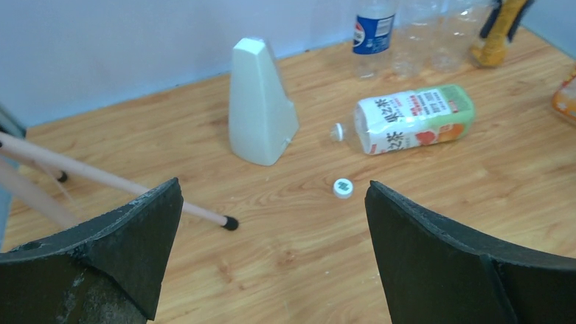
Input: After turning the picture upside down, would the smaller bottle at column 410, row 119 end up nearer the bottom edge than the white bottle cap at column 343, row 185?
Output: yes
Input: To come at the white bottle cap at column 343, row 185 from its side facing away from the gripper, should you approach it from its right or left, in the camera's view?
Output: right
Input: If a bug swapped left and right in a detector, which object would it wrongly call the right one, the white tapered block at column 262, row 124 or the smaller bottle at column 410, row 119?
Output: the white tapered block
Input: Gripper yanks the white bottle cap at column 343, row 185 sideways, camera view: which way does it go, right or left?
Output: left
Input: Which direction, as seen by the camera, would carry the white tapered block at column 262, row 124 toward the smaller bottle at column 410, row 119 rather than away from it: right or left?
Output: right
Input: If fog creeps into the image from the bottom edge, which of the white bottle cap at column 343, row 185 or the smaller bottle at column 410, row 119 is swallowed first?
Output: the white bottle cap
